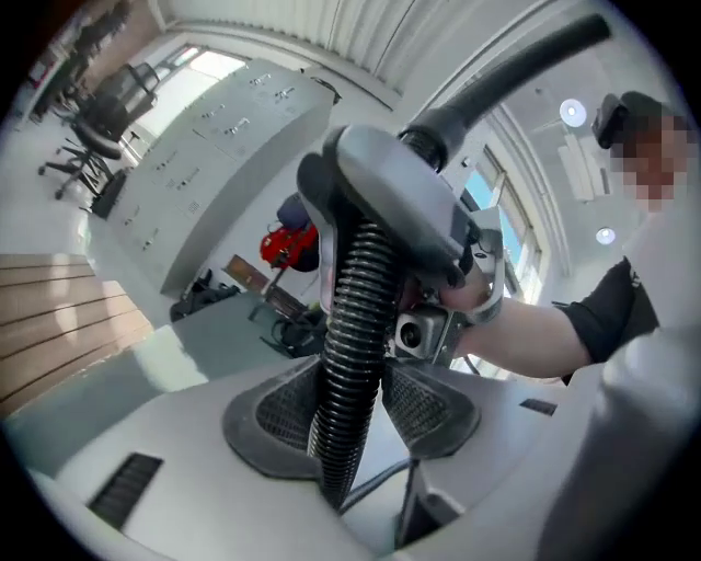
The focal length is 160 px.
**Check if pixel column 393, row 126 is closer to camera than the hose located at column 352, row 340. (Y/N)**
N

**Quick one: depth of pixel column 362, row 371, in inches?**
3.1

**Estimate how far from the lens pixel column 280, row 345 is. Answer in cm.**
77.4

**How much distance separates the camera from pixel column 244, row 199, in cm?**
103.9

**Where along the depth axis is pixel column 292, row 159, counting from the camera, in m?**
1.209

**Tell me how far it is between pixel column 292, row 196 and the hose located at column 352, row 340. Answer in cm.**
103.3

